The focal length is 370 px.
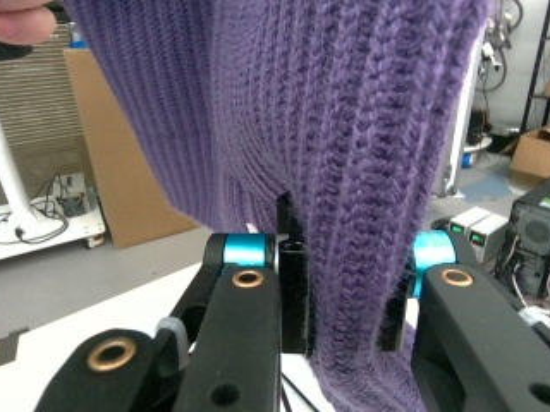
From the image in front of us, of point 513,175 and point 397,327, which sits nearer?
point 397,327

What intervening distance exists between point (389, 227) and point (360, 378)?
47 millimetres

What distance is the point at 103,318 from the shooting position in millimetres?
453

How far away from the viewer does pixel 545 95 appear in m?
2.426

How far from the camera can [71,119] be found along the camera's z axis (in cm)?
207.2

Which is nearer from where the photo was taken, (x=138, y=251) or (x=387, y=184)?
(x=387, y=184)

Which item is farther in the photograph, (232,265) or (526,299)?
(526,299)

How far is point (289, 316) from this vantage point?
0.092 metres

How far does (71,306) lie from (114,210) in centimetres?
45.9

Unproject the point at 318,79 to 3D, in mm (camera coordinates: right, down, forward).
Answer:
(8, -23, 68)

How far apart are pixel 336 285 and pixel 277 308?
19 millimetres

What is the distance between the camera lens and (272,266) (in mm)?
88

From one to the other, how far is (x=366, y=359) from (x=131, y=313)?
1.394ft

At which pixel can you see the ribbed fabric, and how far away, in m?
(348,258), 0.077 m

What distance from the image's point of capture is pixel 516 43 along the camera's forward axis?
265.7cm

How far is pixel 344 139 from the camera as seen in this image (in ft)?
0.220

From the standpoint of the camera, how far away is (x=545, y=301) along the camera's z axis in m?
1.306

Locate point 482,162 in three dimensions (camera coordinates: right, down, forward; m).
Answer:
(1.502, -0.318, 2.635)
